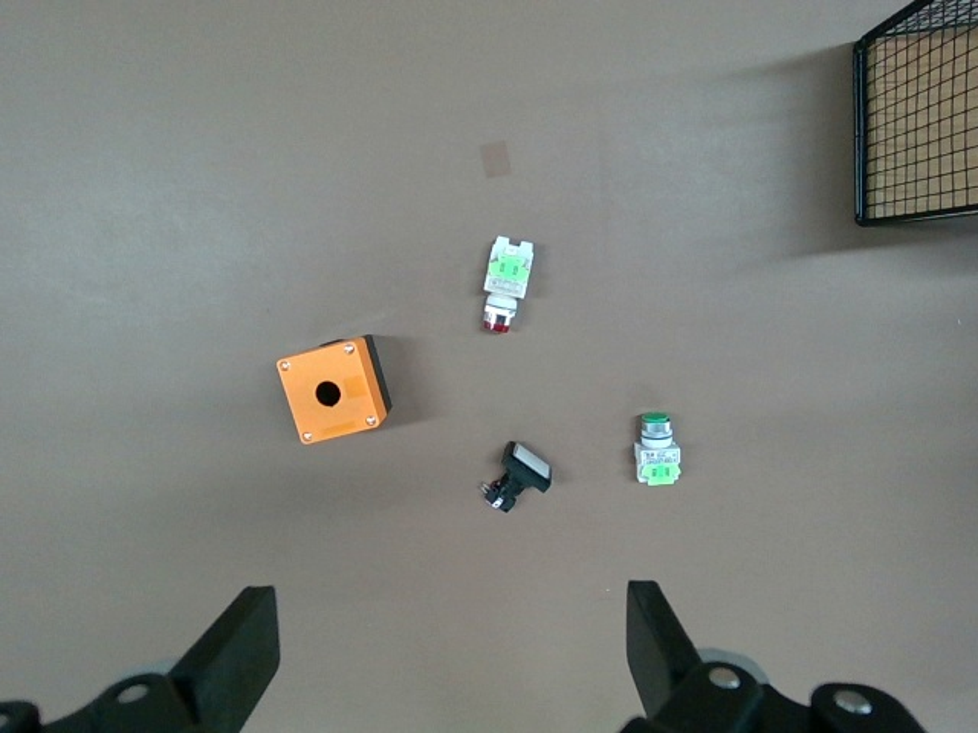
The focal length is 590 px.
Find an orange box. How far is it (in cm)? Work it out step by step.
Position in the image: (333, 385)
Edges: (323, 346), (347, 433)
Span in the image = √((347 - 323)² + (433 - 346)²) = 90 px
Real span ≈ 7.7 cm
Distance = focal length · real span / span in the image = 590 · 7.7 / 90 = 50.5 cm
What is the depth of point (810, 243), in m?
0.536
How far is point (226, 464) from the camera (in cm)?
58.3
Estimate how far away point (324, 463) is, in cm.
58.1
